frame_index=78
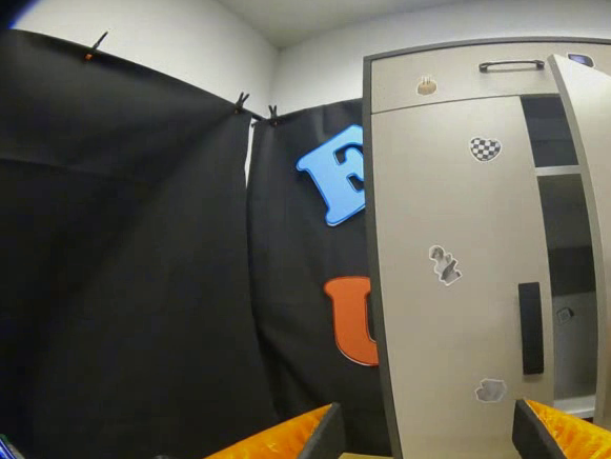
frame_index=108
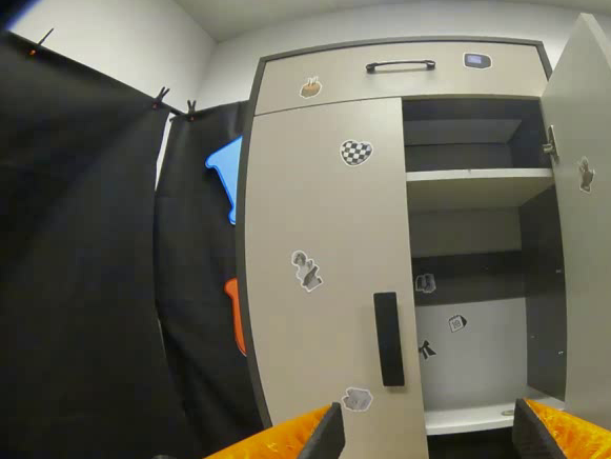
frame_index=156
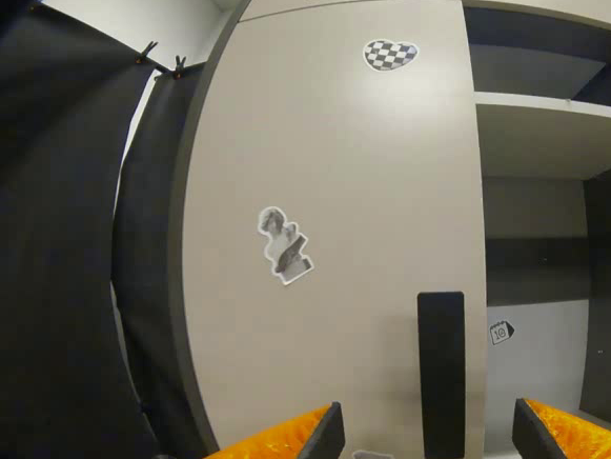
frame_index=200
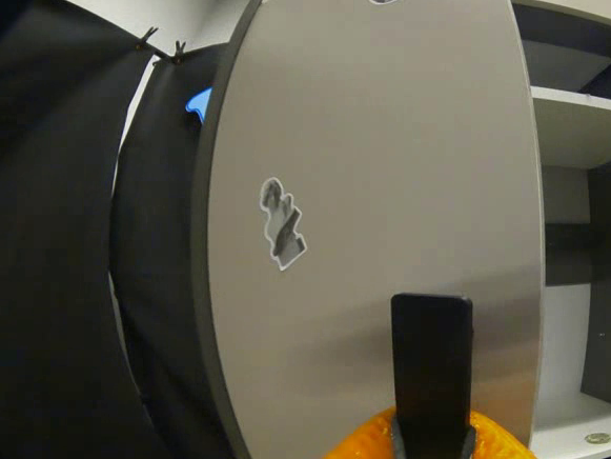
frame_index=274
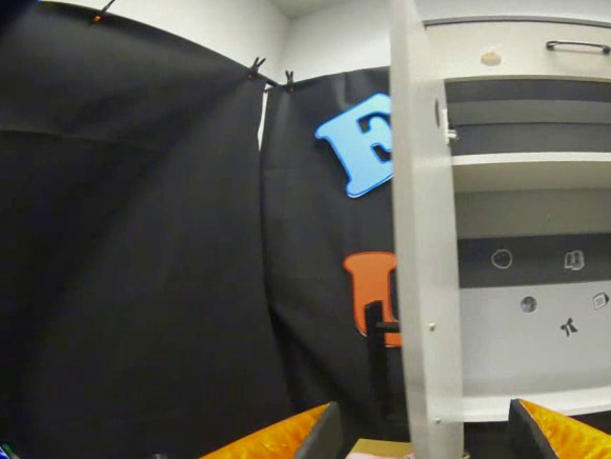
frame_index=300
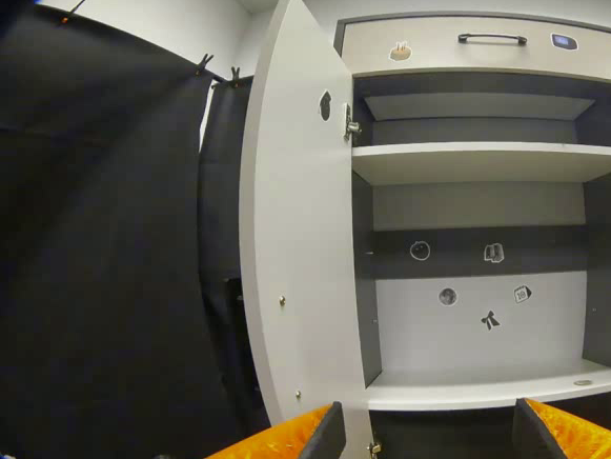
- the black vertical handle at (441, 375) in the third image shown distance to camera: 18.7cm.
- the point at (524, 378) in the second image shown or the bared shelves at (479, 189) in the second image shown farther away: The point at (524, 378) in the second image shown.
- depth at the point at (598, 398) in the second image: 23.3cm.
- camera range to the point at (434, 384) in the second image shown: 64.3cm.
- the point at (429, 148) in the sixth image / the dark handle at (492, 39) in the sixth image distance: 24.8cm.
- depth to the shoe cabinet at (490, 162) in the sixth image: 46.3cm.
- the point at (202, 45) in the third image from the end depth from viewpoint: 79.6cm.
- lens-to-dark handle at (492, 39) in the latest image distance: 39.8cm.
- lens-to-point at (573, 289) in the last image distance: 54.5cm.
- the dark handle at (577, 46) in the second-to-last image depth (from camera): 32.1cm.
